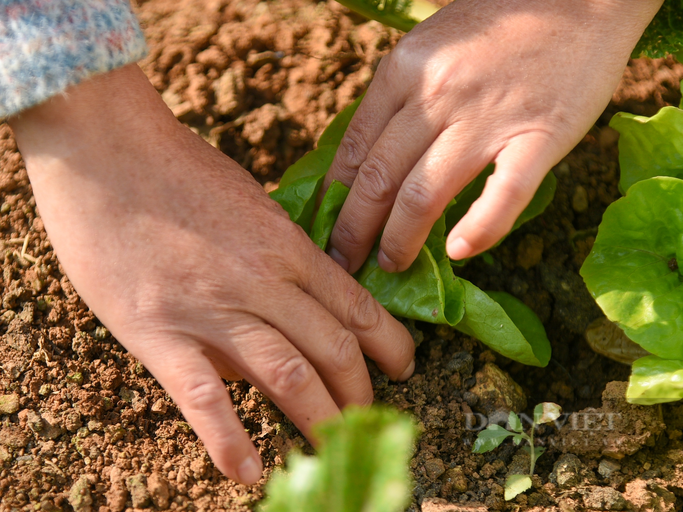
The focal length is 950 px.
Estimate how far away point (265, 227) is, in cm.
34.5
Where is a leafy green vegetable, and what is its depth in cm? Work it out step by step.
Pixel: (430, 264)
Endpoints: (290, 166), (551, 351)
Size in the image = √((551 - 290)² + (351 - 166)²) = 320 px
Real size ≈ 12.5 cm
Distance = focal length × real size / size in the image = 950 × 12.5 / 320 = 37.1 cm
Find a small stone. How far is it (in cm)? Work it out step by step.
Pixel: (497, 391)
Endpoints: (475, 374), (522, 408)
Size in the image = √((522 - 475)² + (408 - 374)²) = 58 px
Real size ≈ 2.3 cm
Distance = focal length × real size / size in the image = 950 × 2.3 / 58 = 37.7 cm
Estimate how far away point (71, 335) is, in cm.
38.7
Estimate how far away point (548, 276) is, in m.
0.410
